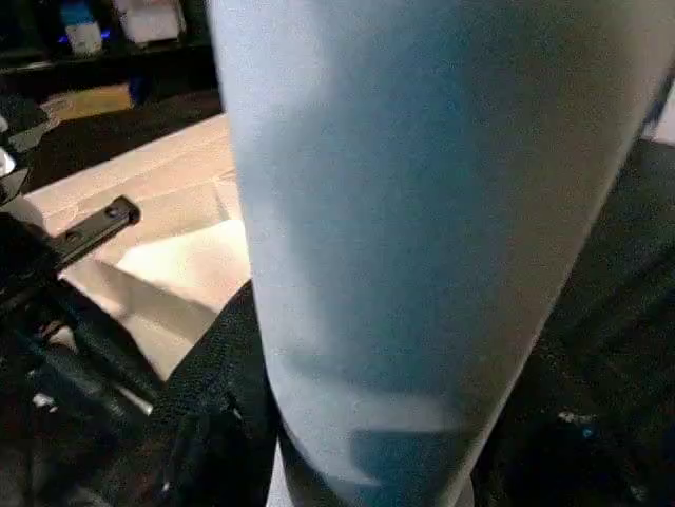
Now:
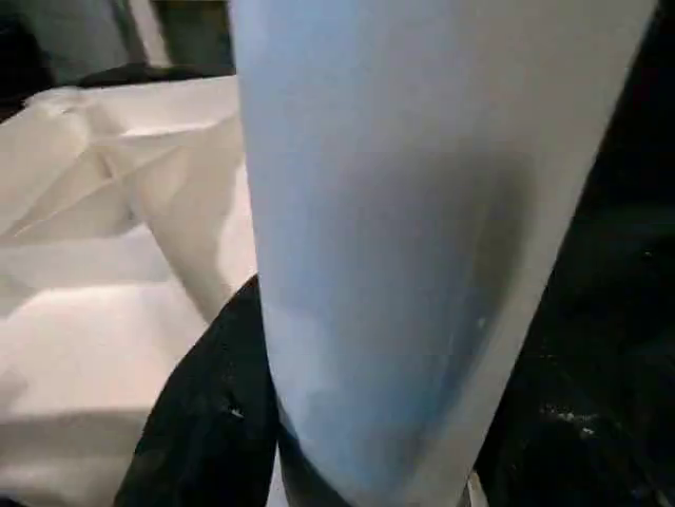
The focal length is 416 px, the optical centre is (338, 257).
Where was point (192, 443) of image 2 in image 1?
on the gripper
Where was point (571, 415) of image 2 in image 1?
on the gripper
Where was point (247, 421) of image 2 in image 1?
on the gripper
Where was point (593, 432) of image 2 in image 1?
on the gripper
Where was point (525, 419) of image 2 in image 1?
on the gripper
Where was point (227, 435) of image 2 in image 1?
on the gripper
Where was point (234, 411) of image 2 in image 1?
on the gripper
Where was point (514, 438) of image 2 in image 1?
on the gripper
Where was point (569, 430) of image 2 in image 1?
on the gripper
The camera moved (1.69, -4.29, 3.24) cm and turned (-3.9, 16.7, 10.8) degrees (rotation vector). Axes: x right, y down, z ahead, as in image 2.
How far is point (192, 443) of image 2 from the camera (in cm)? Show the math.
Same point in image 1: it moves with the camera, so can't triangulate
Depth ≈ 6.1 cm
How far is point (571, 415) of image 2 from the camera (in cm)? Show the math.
Same point in image 1: it moves with the camera, so can't triangulate
Depth ≈ 6.3 cm
